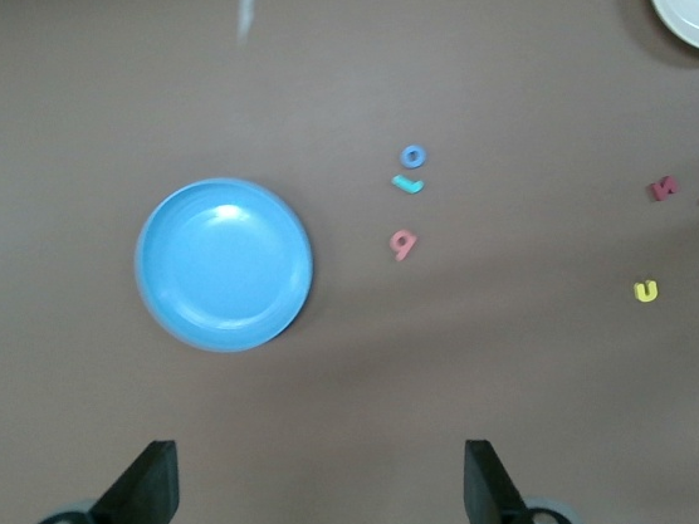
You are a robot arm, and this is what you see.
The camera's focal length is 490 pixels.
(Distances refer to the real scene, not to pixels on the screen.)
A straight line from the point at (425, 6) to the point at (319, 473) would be 56.9cm long.
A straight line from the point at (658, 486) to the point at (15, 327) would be 83.3cm long.
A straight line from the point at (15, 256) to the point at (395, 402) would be 48.8cm long.
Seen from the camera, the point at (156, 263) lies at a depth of 56.5cm.
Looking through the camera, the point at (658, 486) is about 61.9cm away.
